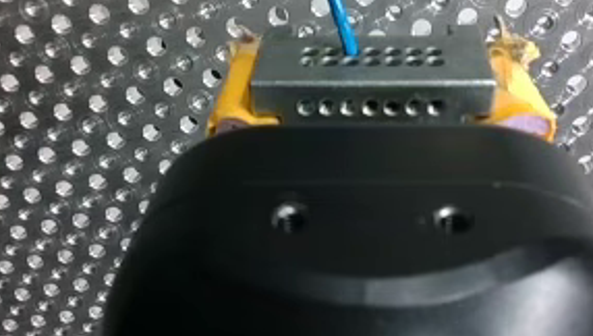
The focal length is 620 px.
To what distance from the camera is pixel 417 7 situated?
26.3 cm

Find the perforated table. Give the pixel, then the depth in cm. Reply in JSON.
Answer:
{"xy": [36, 46], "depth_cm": 30.7}

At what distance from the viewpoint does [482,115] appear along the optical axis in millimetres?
116

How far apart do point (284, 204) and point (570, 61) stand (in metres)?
0.221

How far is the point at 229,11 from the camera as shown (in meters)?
0.281

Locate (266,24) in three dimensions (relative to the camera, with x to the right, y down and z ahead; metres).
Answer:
(-0.014, -0.065, 0.280)

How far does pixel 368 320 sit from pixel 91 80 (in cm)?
26.8

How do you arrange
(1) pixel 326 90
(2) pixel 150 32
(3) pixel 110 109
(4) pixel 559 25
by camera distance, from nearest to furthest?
1. (1) pixel 326 90
2. (4) pixel 559 25
3. (2) pixel 150 32
4. (3) pixel 110 109

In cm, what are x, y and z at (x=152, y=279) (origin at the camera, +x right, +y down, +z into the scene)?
(-1.8, 1.4, 8.1)

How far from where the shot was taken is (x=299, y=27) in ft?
0.913

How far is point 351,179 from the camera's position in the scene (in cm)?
8.6

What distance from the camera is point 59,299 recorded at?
383mm

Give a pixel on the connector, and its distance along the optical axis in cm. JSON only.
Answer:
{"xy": [374, 77], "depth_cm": 11.5}

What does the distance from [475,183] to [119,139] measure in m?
0.266

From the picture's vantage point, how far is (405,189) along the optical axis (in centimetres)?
8.4

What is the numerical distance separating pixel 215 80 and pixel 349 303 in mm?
237

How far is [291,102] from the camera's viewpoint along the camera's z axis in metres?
0.117

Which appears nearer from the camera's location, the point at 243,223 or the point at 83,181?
the point at 243,223

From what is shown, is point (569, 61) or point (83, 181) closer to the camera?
point (569, 61)
